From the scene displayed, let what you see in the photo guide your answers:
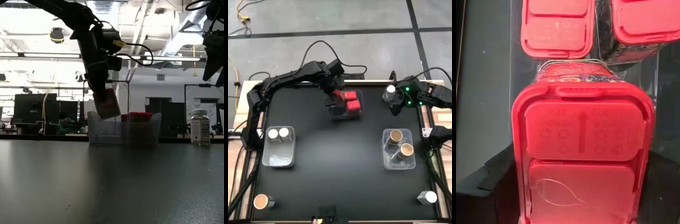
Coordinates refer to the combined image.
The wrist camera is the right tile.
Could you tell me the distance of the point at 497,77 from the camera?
0.227 meters

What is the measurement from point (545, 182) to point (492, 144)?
17.7 centimetres

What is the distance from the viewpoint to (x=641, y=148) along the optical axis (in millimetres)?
72

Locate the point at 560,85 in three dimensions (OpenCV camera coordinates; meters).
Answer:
(-0.003, -0.008, 0.068)

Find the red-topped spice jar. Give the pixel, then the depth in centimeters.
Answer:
[580,163], 7.3 centimeters

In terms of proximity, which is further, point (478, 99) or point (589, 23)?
point (478, 99)

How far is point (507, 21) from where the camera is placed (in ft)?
0.739

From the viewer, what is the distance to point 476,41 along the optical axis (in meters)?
0.226

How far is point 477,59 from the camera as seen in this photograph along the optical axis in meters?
0.227

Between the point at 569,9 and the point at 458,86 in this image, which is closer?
the point at 569,9

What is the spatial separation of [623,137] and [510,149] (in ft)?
0.148

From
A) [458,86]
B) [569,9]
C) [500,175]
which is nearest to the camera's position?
[500,175]

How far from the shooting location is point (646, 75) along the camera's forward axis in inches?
9.04

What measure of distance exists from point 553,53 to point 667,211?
10.2cm

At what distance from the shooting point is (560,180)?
0.242 ft

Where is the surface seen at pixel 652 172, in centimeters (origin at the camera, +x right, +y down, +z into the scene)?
(2.9, 2.1, 7.7)

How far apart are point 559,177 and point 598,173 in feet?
0.044

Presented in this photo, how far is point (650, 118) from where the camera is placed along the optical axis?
0.230ft
